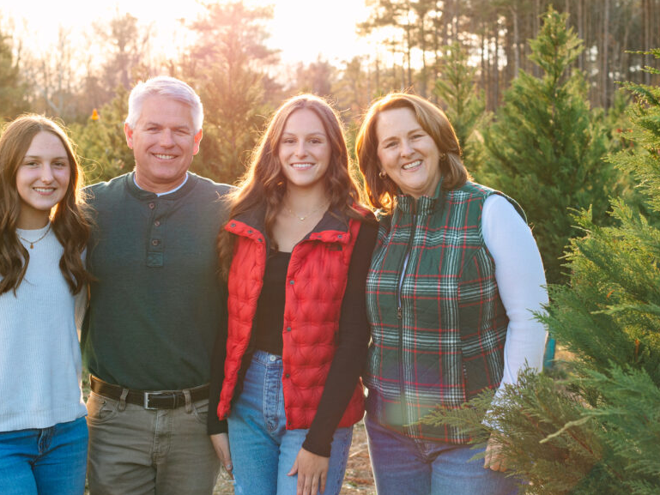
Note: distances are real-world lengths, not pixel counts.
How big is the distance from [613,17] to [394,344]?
44.8m

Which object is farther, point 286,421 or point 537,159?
point 537,159

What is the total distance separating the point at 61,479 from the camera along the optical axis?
2650 millimetres

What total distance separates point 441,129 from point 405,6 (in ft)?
117

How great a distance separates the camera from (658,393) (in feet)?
5.15

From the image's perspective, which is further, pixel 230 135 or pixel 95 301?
pixel 230 135

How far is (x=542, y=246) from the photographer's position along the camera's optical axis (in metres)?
8.09

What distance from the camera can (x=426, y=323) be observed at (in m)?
2.60

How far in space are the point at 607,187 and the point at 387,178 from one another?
589 cm

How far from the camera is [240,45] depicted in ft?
28.0

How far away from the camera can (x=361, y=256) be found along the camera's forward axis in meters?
2.87

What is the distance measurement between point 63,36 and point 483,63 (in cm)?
3537

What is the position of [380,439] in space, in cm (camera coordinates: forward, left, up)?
(277, -22, -84)

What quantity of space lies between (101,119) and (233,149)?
9.25m

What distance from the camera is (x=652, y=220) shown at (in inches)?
304

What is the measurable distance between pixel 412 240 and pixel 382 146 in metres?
0.48

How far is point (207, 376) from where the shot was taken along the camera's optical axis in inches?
120

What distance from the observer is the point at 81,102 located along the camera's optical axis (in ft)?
147

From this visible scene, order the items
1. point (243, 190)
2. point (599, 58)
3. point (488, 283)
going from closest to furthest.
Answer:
point (488, 283)
point (243, 190)
point (599, 58)

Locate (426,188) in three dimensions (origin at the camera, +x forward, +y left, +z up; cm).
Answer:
(282, -43, 26)

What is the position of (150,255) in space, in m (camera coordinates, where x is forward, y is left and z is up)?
(3.01, 0.86, -0.04)

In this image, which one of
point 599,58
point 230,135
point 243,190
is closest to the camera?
point 243,190

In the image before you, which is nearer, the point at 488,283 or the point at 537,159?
the point at 488,283
